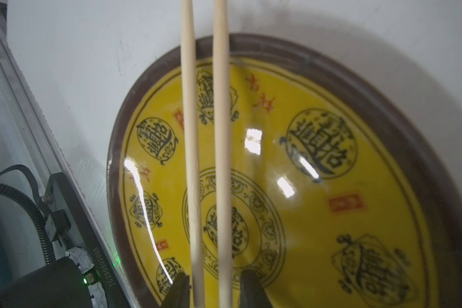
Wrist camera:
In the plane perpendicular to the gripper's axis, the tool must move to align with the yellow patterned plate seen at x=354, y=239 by 48 millimetres to the right and 34 millimetres up.
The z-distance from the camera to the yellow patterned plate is 71 millimetres.
